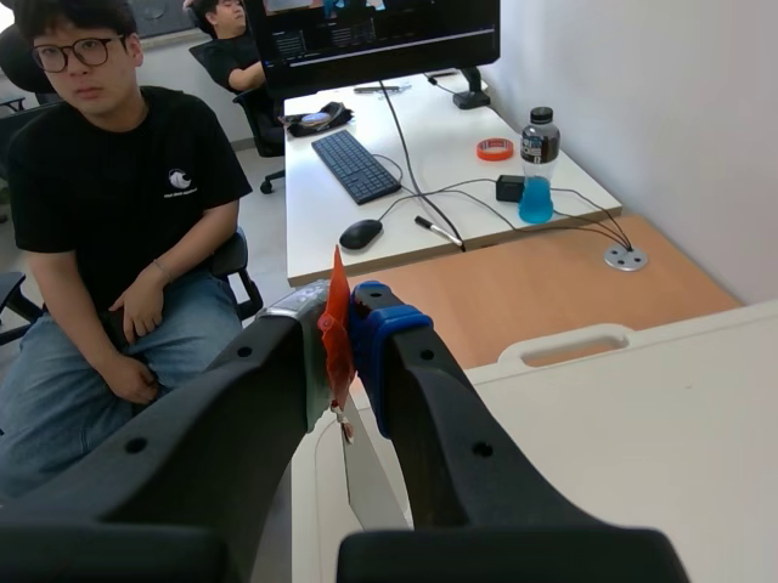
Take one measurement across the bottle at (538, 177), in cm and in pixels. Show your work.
Actual size: about 22.6 cm
Edges: (537, 223), (542, 108)
Size in pixels = sqrt((542 - 537)^2 + (223 - 108)^2) = 115 px
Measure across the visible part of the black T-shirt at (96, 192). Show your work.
Actual size: about 49.0 cm
Edges: (27, 249), (205, 104)
Size in pixels = sqrt((205 - 27)^2 + (249 - 104)^2) = 230 px
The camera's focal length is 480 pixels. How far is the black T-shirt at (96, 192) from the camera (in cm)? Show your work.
Depth = focal length * actual size / size in pixels = 480 * 49.0 / 230 = 102.3 cm
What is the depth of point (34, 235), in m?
0.97
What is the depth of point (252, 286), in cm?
140.2
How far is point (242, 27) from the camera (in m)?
2.32
